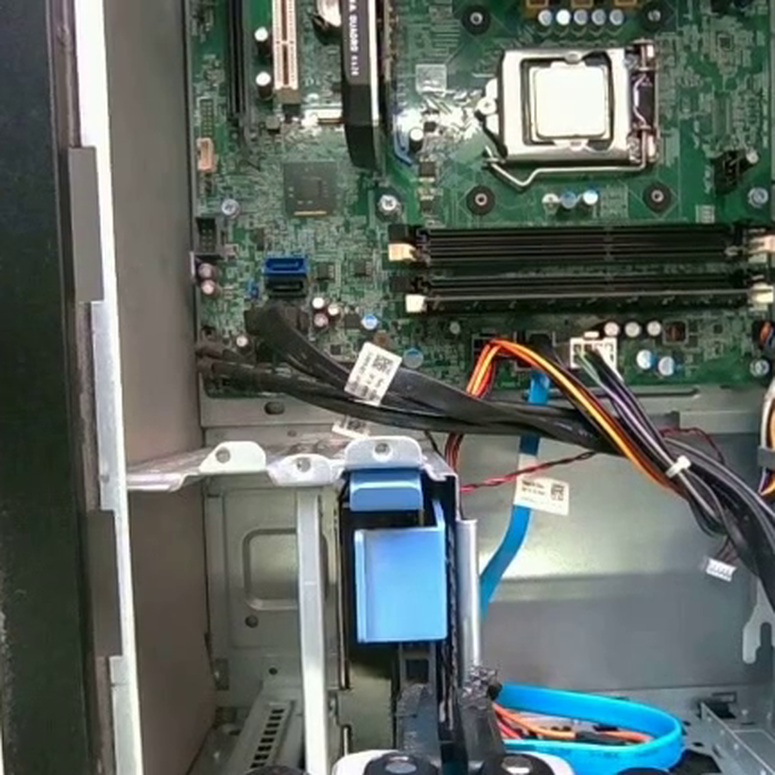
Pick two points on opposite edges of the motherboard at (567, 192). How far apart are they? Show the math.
Physical size ≈ 24.3 cm
Endpoints: (194, 192), (772, 192)
Apparent size = 772 − 194 = 578 px
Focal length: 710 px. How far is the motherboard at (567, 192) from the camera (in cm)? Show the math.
Depth = focal length × physical size / apparent size = 710 × 24.3 / 578 = 29.8 cm
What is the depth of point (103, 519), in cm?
15.0
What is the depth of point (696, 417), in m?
0.313
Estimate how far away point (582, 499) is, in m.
0.325
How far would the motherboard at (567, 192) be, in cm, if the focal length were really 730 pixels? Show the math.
Depth = focal length × physical size / apparent size = 730 × 24.3 / 578 = 30.7 cm
